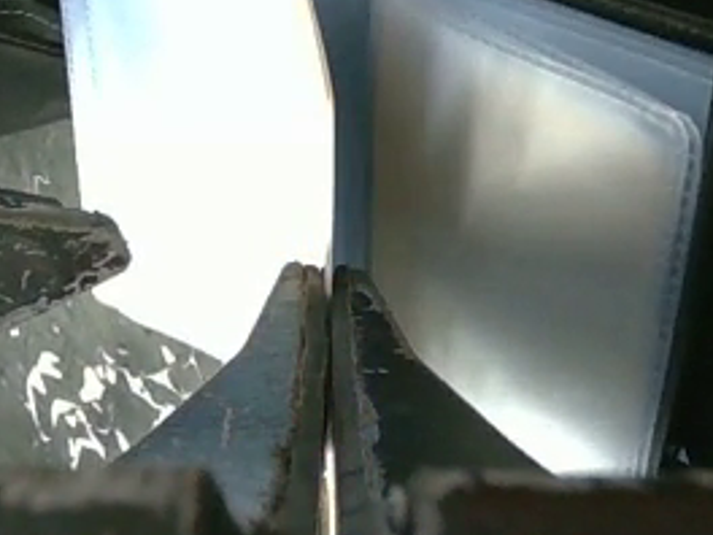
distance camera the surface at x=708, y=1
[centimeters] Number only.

12.7

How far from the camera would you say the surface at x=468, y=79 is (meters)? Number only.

0.141

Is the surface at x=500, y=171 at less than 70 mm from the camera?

no

